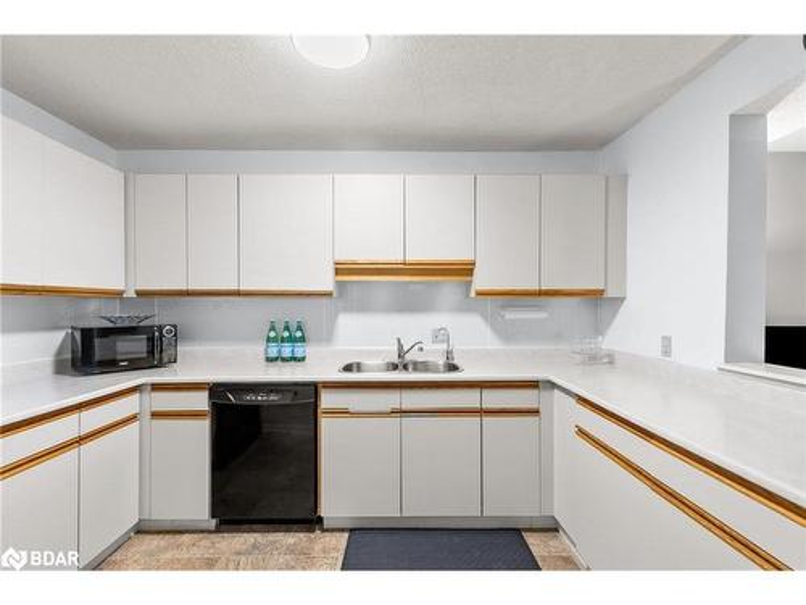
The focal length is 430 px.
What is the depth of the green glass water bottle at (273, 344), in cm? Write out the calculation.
Opposite edges: (272, 320), (272, 362)
Physical size: about 28.9 cm
Apparent size = 362 - 320 = 42 px
Distance = focal length * physical size / apparent size = 430 * 28.9 / 42 = 295.9 cm
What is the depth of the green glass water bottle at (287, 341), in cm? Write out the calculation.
Opposite edges: (286, 321), (286, 362)
Physical size: about 28.2 cm
Apparent size = 362 - 321 = 41 px
Distance = focal length * physical size / apparent size = 430 * 28.2 / 41 = 295.8 cm
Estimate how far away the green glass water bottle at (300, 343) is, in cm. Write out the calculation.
Opposite edges: (299, 320), (299, 362)
Physical size: about 28.3 cm
Apparent size = 362 - 320 = 42 px
Distance = focal length * physical size / apparent size = 430 * 28.3 / 42 = 289.7 cm
